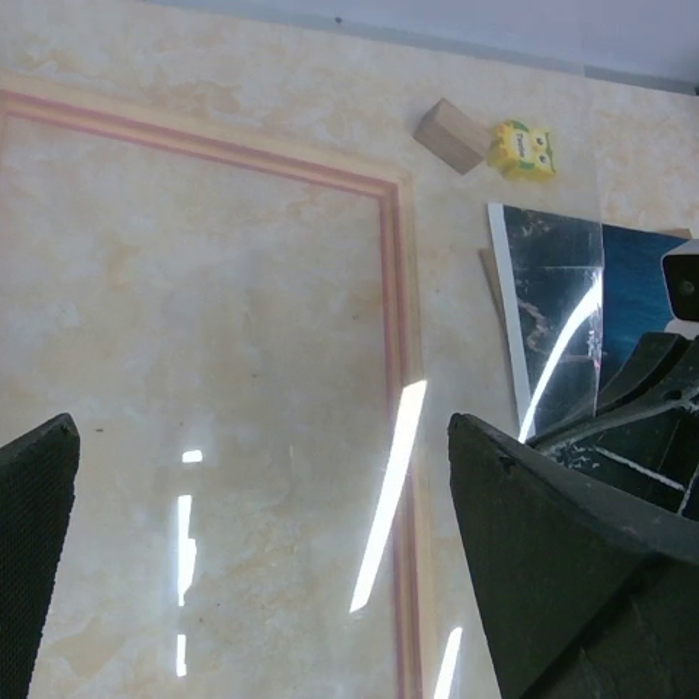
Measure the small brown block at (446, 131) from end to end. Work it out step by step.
Physical size ≈ 6.5 cm
Endpoints: (424, 116), (484, 158)
Size in pixels = √((484 − 424)² + (158 − 116)²) = 73 px
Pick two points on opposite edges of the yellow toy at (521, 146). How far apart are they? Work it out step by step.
Physical size ≈ 5.2 cm
Endpoints: (520, 178), (523, 125)
Size in pixels = √((523 − 520)² + (178 − 125)²) = 53 px
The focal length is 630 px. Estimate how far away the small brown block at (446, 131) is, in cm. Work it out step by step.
Depth = focal length × physical size ÷ size in pixels = 630 × 6.5 ÷ 73 = 56.1 cm
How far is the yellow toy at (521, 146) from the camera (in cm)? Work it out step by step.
Depth = focal length × physical size ÷ size in pixels = 630 × 5.2 ÷ 53 = 61.8 cm
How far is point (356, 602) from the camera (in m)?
0.434
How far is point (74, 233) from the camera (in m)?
0.423
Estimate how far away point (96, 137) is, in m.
0.446
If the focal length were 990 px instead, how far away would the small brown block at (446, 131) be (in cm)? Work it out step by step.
Depth = focal length × physical size ÷ size in pixels = 990 × 6.5 ÷ 73 = 88.2 cm
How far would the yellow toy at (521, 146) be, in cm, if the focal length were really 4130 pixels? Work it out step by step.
Depth = focal length × physical size ÷ size in pixels = 4130 × 5.2 ÷ 53 = 405.2 cm
